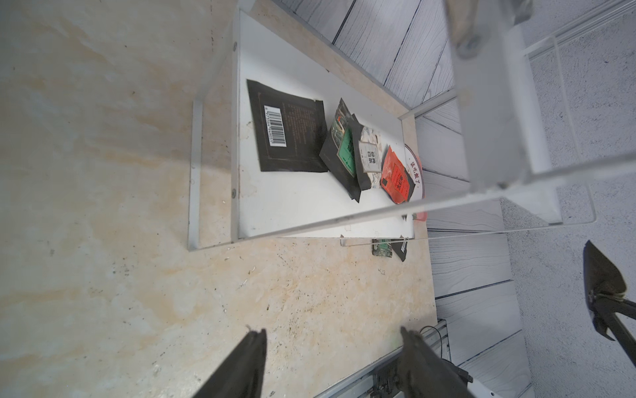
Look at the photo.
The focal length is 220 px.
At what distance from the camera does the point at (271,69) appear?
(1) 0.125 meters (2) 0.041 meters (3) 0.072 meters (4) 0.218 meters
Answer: 4
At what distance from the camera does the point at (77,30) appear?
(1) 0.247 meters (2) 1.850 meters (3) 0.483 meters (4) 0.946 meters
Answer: 1
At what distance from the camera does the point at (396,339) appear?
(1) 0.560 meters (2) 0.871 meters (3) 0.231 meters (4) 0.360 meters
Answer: 1
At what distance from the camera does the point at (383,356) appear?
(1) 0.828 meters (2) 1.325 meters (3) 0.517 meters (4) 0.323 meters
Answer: 3
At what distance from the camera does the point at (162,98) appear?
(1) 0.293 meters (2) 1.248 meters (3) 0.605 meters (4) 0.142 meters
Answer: 1
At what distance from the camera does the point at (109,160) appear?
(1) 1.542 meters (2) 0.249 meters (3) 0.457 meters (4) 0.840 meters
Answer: 2
